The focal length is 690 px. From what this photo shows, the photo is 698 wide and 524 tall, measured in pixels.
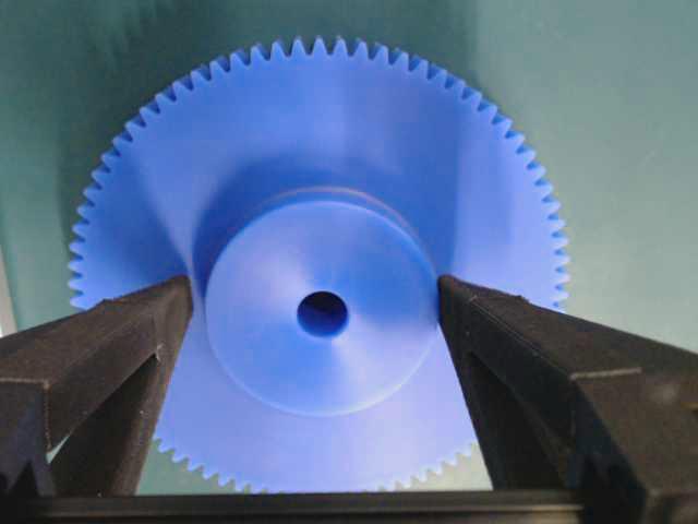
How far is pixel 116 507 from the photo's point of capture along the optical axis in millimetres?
87

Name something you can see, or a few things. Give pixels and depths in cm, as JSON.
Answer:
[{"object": "small gear", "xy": [319, 269], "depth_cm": 16.2}]

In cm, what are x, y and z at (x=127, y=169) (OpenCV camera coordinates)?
(-4.9, -2.0, 16.3)

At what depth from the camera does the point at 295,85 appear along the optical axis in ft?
0.515

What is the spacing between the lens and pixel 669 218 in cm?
18.9

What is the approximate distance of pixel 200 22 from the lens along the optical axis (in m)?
0.168

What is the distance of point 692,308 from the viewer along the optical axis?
7.81 inches

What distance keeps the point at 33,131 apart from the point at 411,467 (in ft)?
0.434

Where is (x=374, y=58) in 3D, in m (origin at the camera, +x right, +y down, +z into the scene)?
(0.009, -0.045, 0.157)

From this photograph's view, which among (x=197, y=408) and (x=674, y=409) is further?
(x=197, y=408)

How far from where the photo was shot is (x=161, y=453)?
0.207 m

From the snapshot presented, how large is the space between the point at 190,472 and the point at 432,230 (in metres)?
0.107

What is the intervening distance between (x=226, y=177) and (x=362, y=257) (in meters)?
0.037

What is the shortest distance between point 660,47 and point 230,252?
0.390 feet

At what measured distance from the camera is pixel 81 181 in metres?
0.180

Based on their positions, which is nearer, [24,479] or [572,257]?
[24,479]

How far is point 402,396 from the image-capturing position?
0.586ft
